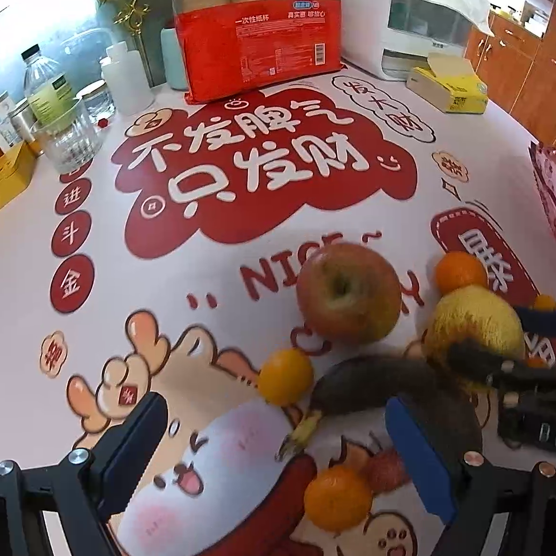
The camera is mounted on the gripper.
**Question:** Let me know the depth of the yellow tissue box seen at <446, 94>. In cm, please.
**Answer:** 31.0 cm.

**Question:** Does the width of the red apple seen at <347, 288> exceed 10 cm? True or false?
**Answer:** False.

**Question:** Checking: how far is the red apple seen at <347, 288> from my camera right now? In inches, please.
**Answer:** 6.2 in.

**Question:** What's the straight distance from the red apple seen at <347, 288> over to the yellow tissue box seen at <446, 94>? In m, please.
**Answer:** 0.446 m.

